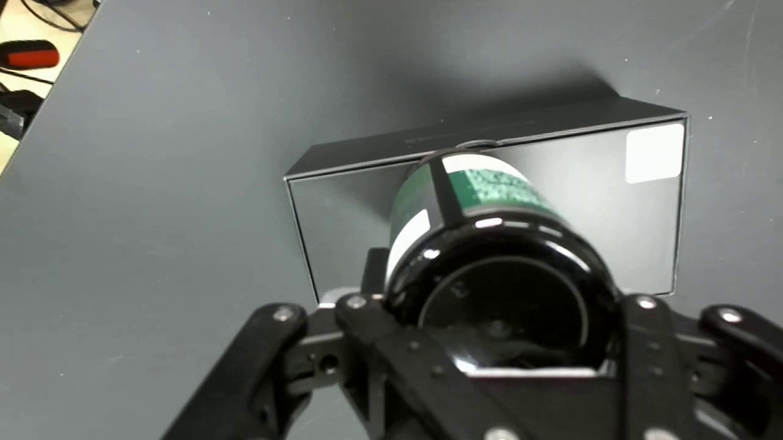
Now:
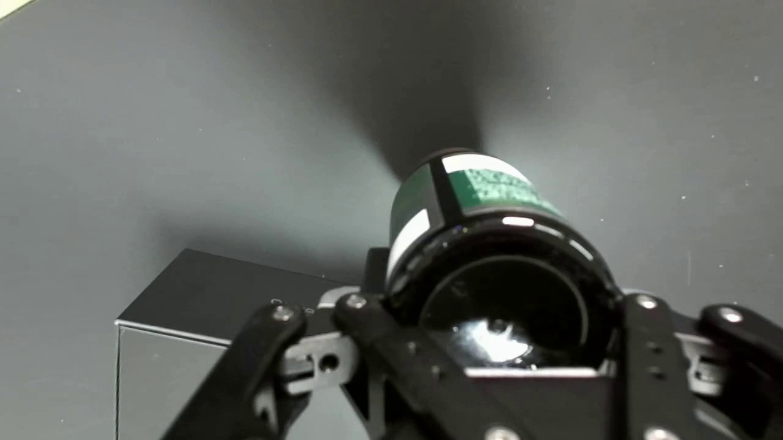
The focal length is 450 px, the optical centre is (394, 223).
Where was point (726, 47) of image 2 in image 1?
out of view
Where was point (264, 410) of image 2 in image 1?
on the gripper
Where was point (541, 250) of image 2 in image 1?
moved
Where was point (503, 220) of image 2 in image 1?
moved
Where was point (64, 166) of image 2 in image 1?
[192, 107]
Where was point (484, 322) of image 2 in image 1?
moved
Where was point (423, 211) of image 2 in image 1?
moved
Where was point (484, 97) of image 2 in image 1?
out of view
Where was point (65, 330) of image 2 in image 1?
[239, 269]
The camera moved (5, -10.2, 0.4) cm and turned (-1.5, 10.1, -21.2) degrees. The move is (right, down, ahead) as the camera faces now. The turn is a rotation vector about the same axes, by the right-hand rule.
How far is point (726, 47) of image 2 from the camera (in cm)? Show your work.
Same point in image 1: out of view, so can't triangulate
Depth: about 23.3 cm
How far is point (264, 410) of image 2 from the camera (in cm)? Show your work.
Same point in image 1: it moves with the camera, so can't triangulate
Depth: about 8.6 cm
